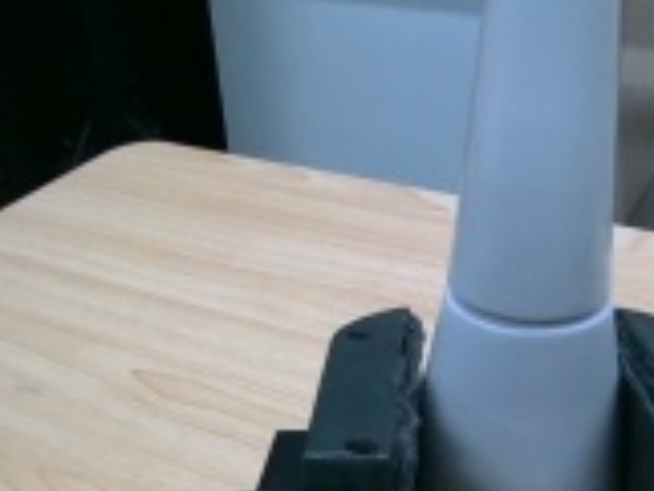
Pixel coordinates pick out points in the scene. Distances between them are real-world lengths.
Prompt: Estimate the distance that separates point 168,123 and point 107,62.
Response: 5.2 in

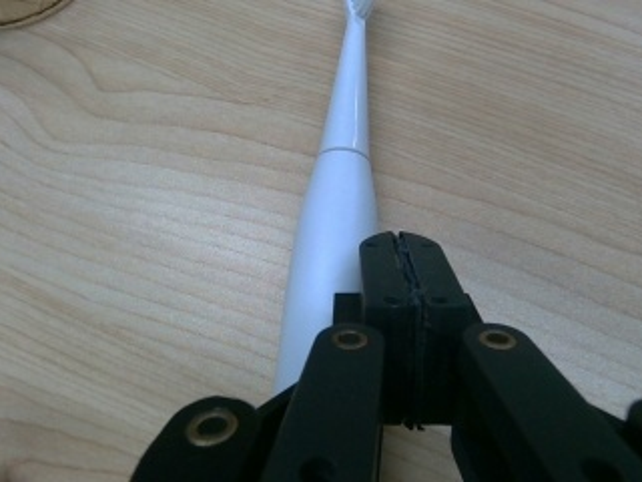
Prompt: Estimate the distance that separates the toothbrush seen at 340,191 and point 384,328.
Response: 1.8 in

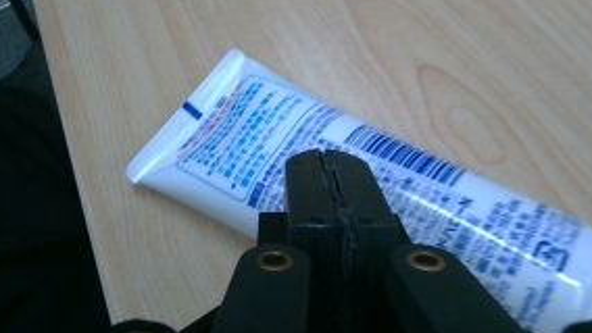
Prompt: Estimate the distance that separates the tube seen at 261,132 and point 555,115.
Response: 3.8 in

